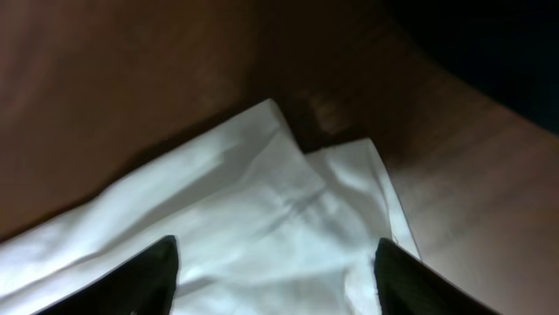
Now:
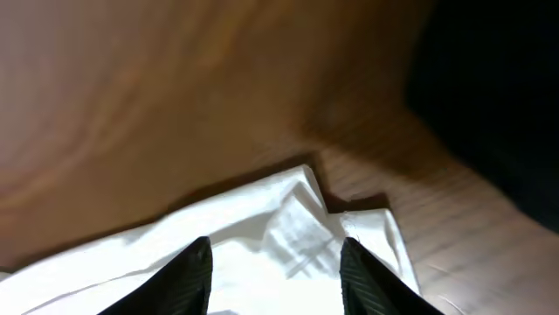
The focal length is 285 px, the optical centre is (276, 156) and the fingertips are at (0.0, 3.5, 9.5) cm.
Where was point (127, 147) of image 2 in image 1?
[39, 109]
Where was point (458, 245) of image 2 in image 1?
[446, 167]
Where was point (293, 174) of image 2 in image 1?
[258, 113]
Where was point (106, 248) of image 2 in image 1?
[42, 238]
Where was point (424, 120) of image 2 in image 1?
[403, 26]
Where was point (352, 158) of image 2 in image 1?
[322, 86]
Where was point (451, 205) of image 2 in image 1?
[435, 123]
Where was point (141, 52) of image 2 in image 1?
out of view
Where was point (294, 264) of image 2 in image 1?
[280, 215]
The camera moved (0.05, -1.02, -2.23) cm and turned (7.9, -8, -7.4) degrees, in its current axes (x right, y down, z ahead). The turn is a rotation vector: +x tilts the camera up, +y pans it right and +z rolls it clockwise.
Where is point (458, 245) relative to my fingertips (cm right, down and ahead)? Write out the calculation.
Match in image 1: (446, 167)
Lens distortion: small
Corrected for the turn = (446, 167) rotated by (-7.9, 8, 7.4) degrees = (504, 238)
Shift in x = 504 - 458 = 46 px
Pixels from centre = 504 - 276 = 228 px
Depth = (focal length * move right - pixels from centre * move ahead) / shift = (285 * 0.05 - 228 * (-2.23)) / 46 = (14.25 - (-508.44)) / 46 = 522.69 / 46 = 11.4 cm
Right of the camera = (x - centre x) * depth / focal length = (458 - 276) * 11.4 / 285 = 7.3 cm
Down from the camera = (y - centre y) * depth / focal length = (245 - 156) * 11.4 / 285 = 3.6 cm
From the fingertips = (right, down, depth) - fingertips = (7.3, 3.6, 11.4) - (0.0, 3.5, 9.5) = (7.3, 0.1, 1.9) cm
If I closed now, would that point be between the fingertips? no
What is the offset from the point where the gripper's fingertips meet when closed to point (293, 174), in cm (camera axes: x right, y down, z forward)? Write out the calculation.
Match in image 1: (258, 113)
Lens distortion: small
Corrected for the turn = (258, 113) rotated by (-7.9, 8, 7.4) degrees = (301, 153)
Shift in y = 153 - 174 = -21 px
Pixels from centre = 153 - 156 = -3 px
Depth = (focal length * move down - pixels from centre * move ahead) / shift = (285 * (-1.02) - (-3) * (-2.23)) / (-21) = (-290.7 - 6.69) / (-21) = -297.39 / (-21) = 14.2 cm
Right of the camera = (x - centre x) * depth / focal length = (293 - 276) * 14.2 / 285 = 0.8 cm
Down from the camera = (y - centre y) * depth / focal length = (174 - 156) * 14.2 / 285 = 0.9 cm
From the fingertips = (right, down, depth) - fingertips = (0.8, 0.9, 14.2) - (0.0, 3.5, 9.5) = (0.8, -2.6, 4.7) cm
If I closed now, would that point be between the fingertips? no
